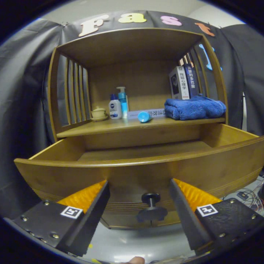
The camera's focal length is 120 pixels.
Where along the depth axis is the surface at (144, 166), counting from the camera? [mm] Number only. 132
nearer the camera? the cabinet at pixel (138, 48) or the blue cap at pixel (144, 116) blue cap
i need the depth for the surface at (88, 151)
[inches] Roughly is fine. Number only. 18
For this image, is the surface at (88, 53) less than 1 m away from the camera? Yes
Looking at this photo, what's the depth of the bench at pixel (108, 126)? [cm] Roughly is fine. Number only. 34
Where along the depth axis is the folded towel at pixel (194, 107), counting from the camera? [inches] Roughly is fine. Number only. 11
